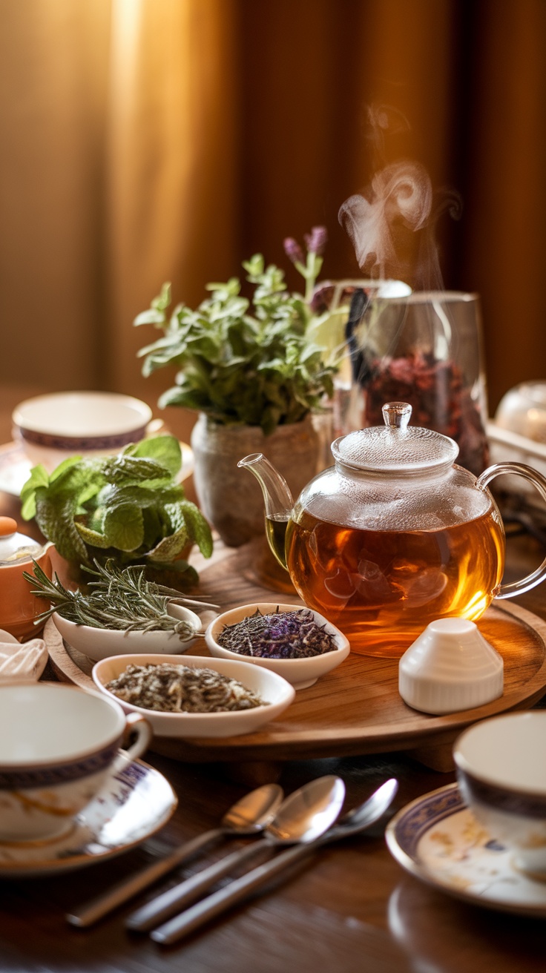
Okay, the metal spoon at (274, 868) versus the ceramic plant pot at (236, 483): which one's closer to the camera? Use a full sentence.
Between the metal spoon at (274, 868) and the ceramic plant pot at (236, 483), the one that comes first in depth is the metal spoon.
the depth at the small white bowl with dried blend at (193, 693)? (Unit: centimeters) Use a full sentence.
The small white bowl with dried blend at (193, 693) lies at roughly 77.1 centimeters from the camera.
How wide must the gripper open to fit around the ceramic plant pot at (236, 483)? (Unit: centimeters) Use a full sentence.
From the image, the width of the ceramic plant pot at (236, 483) is estimated at 9.2 centimeters.
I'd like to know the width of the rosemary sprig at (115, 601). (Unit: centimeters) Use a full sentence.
The estimated width of the rosemary sprig at (115, 601) is 3.3 centimeters.
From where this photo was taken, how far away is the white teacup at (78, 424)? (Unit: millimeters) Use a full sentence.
The distance between the lens and the white teacup at (78, 424) is 1294 millimeters.
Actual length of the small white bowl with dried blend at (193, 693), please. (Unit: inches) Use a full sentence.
The physical length of the small white bowl with dried blend at (193, 693) comes to roughly 3.9 inches.
